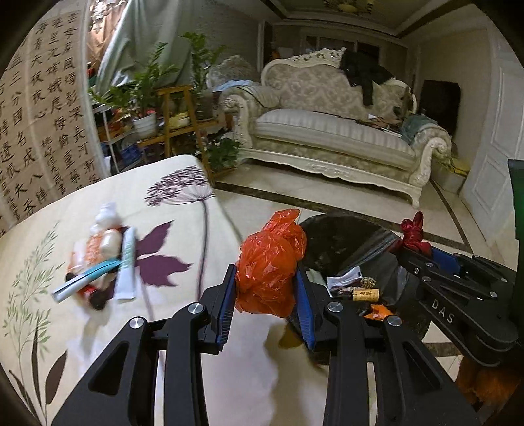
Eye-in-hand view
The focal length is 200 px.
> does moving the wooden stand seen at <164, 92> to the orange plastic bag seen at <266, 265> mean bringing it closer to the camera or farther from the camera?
Closer.
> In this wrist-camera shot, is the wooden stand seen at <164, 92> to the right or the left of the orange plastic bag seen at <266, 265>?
Left.
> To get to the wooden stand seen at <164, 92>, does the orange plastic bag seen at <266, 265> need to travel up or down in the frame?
Up.
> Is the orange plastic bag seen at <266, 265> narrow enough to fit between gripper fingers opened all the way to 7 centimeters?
Yes.
